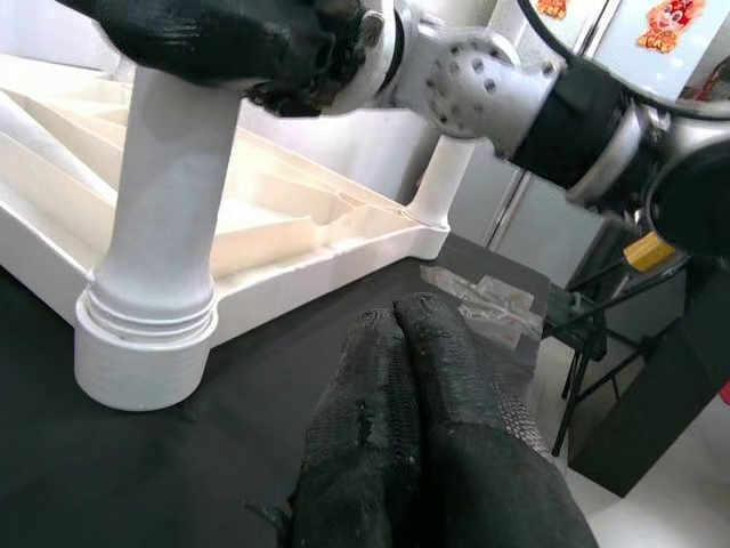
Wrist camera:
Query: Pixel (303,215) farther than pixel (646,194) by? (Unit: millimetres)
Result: 246 mm
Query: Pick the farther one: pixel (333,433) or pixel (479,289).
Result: pixel (479,289)
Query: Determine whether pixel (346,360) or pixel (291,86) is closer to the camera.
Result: pixel (346,360)
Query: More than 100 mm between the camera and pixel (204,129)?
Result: yes
